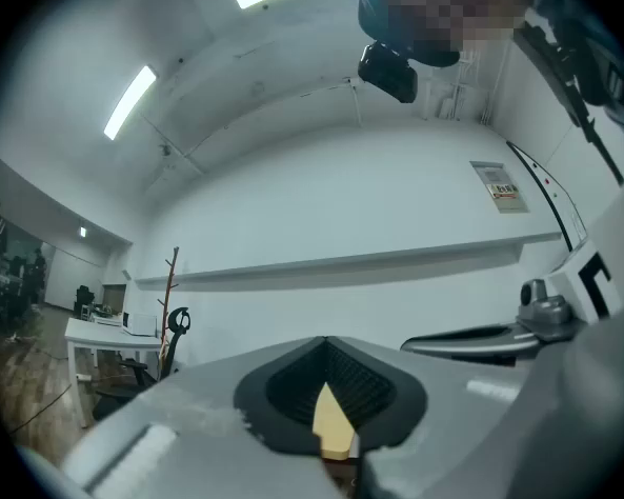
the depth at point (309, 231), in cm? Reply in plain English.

The z-distance from the camera to point (309, 231) is 106.4 cm.

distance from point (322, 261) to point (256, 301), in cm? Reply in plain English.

The 3D distance between point (322, 261) and point (256, 301) comes to 60.4 cm.

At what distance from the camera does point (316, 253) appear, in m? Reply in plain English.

From where the picture was taken, point (316, 253) is about 0.982 m away.

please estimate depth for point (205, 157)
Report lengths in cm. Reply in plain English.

The camera sees point (205, 157) at a depth of 183.4 cm.

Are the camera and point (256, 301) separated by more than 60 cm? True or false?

true

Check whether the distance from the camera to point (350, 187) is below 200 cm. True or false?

true

